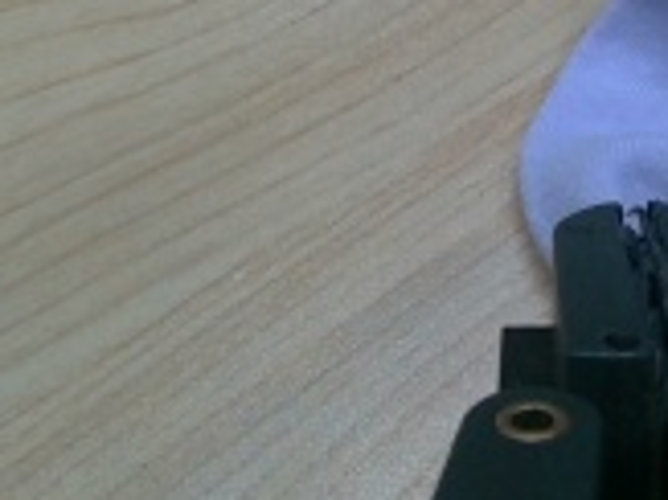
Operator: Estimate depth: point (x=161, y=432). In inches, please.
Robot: 4.4 in
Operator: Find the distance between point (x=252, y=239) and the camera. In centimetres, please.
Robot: 12.3 cm
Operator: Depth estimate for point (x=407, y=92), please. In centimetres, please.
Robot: 13.3 cm
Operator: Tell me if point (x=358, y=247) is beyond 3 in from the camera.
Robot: Yes
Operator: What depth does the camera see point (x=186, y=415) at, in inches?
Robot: 4.4 in
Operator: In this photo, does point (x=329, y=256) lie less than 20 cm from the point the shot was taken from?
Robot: Yes
